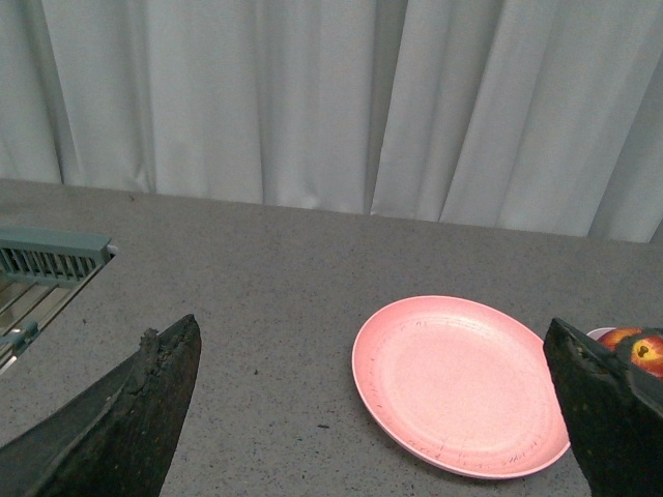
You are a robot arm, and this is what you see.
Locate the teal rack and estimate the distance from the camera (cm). 52,258, 64.0 cm
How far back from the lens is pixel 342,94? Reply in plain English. The distance from the camera to pixel 342,94 is 64.7 cm.
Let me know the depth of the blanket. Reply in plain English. No blanket in view, so I can't say.
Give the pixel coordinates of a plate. 456,384
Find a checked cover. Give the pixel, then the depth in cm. I'd need a view that shows the checked cover, and this one doesn't.
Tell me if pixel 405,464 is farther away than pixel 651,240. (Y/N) N
